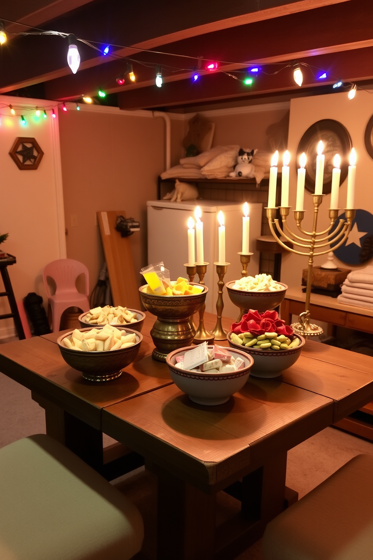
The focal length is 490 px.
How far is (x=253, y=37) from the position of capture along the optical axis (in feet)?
8.48

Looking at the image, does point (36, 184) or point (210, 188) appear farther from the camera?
point (210, 188)

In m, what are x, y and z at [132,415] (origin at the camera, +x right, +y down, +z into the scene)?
(-0.15, 0.38, 1.36)

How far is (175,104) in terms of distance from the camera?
4.57m

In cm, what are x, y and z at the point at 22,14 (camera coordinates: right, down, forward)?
(-75, -122, 225)

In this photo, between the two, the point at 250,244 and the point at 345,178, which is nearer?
the point at 345,178

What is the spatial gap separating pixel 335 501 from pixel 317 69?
8.96ft

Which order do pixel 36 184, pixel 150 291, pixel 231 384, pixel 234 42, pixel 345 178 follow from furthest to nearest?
pixel 36 184 → pixel 345 178 → pixel 234 42 → pixel 150 291 → pixel 231 384

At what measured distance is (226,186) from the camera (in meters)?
5.01

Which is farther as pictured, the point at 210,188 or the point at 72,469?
the point at 210,188

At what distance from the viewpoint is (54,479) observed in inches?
60.1

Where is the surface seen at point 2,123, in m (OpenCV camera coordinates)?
(-1.56, -1.32, 4.13)

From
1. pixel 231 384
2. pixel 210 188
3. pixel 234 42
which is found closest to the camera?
pixel 231 384

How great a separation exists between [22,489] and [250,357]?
794mm

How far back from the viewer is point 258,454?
1.24 m

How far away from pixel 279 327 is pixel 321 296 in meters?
1.67

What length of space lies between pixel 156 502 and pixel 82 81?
118 inches

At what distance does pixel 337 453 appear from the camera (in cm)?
270

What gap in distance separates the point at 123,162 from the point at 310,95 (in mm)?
1930

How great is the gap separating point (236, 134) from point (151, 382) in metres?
3.84

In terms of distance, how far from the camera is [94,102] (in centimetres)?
469

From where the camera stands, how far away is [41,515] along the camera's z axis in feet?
4.48

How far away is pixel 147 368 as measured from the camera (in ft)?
5.63
